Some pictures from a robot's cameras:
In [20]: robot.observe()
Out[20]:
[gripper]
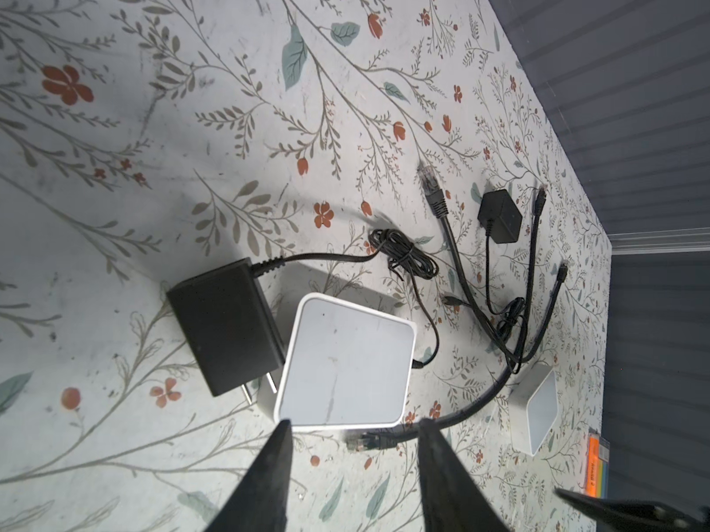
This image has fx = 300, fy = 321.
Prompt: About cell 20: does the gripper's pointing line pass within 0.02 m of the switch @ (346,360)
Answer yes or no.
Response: no

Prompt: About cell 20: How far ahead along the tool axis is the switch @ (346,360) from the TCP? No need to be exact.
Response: Around 0.08 m to go.

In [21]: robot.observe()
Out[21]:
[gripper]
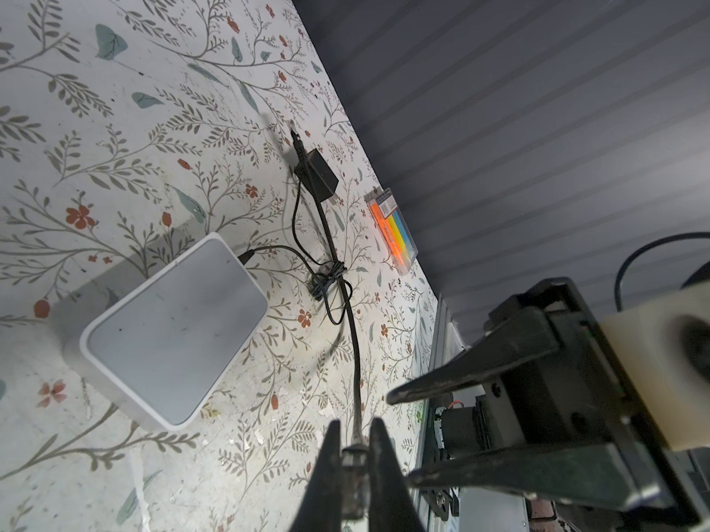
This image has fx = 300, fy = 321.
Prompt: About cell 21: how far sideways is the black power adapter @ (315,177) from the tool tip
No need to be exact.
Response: For the black power adapter @ (315,177): 0.04 m to the left.

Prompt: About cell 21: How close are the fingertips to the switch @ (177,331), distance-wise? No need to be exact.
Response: It measures 0.13 m.

